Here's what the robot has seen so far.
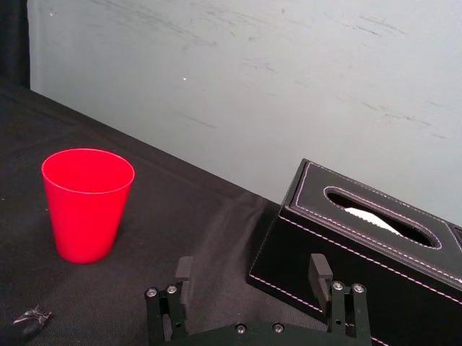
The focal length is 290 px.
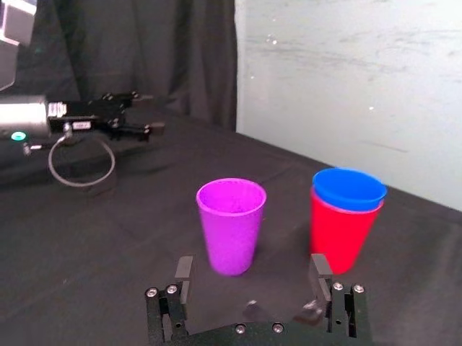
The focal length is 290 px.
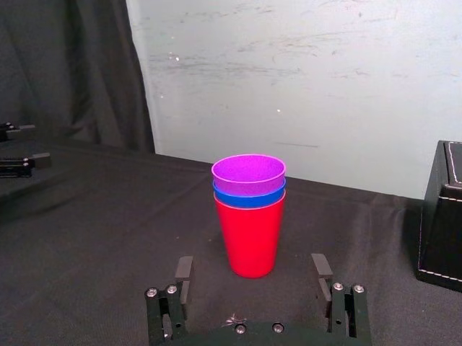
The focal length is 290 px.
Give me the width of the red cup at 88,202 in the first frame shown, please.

5.6 cm

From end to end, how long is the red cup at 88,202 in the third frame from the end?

9.4 cm

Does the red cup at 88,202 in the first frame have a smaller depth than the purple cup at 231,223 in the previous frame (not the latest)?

yes

